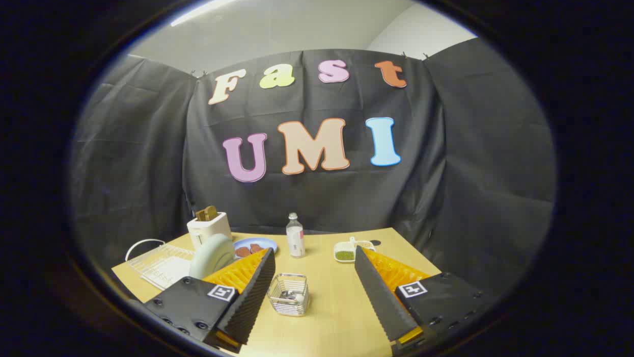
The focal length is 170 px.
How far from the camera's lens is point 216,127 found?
0.97 metres

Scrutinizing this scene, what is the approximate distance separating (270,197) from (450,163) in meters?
1.13

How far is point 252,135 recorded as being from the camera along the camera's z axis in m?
0.97

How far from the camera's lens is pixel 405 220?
842 mm

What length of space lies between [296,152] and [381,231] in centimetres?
67.8

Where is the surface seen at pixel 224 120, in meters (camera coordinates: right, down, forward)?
(-0.641, -0.469, 0.972)

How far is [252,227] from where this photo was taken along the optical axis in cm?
99.1

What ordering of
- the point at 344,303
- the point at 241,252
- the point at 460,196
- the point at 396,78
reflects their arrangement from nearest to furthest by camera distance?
the point at 344,303, the point at 241,252, the point at 460,196, the point at 396,78

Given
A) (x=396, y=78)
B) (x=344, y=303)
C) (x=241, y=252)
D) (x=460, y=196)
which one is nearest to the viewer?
(x=344, y=303)

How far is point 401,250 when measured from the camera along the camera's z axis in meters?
0.53

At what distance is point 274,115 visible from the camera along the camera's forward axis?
956 millimetres

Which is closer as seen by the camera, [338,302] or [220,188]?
[338,302]

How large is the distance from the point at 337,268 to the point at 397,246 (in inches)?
10.85

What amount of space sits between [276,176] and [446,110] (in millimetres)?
1214

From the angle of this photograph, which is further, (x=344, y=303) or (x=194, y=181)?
(x=194, y=181)

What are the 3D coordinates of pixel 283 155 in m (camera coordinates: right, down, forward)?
(-0.194, -0.153, 0.959)

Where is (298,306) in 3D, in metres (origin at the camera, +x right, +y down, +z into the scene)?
(-0.039, 0.295, 0.238)

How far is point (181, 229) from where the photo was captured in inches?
32.59

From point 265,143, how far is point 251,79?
634mm

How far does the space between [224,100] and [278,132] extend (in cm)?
56.3

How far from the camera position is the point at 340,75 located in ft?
3.06

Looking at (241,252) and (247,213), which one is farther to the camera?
(247,213)

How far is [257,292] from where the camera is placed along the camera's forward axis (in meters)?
0.08
